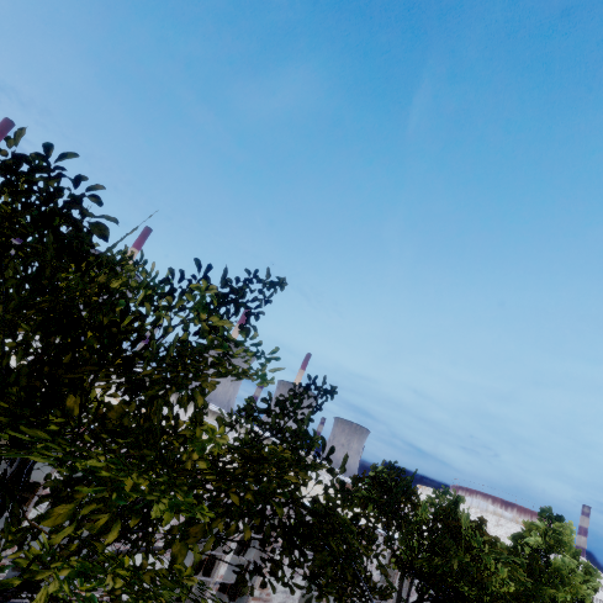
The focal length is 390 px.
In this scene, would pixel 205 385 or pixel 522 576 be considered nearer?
pixel 205 385

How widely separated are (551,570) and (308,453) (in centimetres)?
2578

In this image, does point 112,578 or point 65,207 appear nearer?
point 112,578

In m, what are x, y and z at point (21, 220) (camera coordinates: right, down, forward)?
(-3.61, -1.01, 5.29)

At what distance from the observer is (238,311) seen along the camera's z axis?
502 cm

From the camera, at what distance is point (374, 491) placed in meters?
12.6

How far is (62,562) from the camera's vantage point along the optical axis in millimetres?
2970

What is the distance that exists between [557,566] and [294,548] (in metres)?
26.1

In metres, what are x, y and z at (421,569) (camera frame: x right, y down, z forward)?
(3.20, 7.20, 9.99)

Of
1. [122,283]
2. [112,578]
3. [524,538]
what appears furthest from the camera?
[524,538]

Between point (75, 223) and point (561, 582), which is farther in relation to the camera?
point (561, 582)

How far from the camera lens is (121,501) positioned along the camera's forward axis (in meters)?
2.18

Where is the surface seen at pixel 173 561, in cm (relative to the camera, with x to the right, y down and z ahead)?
(-128, 263, 382)

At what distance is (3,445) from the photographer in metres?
2.95

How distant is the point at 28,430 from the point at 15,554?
125cm

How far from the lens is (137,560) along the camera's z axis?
10555mm

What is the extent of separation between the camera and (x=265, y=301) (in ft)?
20.2

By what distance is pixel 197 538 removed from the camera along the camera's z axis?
3277 millimetres

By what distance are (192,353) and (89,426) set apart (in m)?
1.11

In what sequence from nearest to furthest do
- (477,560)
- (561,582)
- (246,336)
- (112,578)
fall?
1. (112,578)
2. (246,336)
3. (477,560)
4. (561,582)

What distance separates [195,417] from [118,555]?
1.83 m

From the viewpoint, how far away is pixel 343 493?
420 centimetres

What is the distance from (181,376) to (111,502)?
1279 mm
